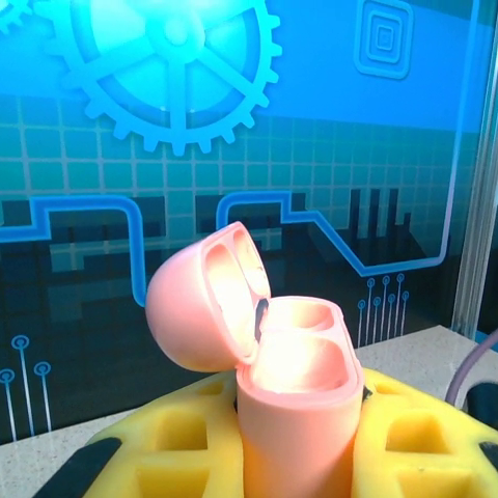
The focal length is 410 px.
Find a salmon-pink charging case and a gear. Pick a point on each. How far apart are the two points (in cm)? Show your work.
Salmon-pink charging case: at (300, 376), depth ≈ 7.5 cm
Gear: at (173, 26), depth ≈ 48.4 cm
Difference in the image plane ≈ 32.6 cm
Depth difference = 48.4 − 7.5 = 40.9 cm
Straight-line distance = √(difference in the image plane² + depth difference²) = √(32.6² + 40.9²) = 52.3 cm
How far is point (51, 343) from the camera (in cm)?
48.9
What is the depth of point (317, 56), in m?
0.589
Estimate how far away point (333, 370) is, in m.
0.073
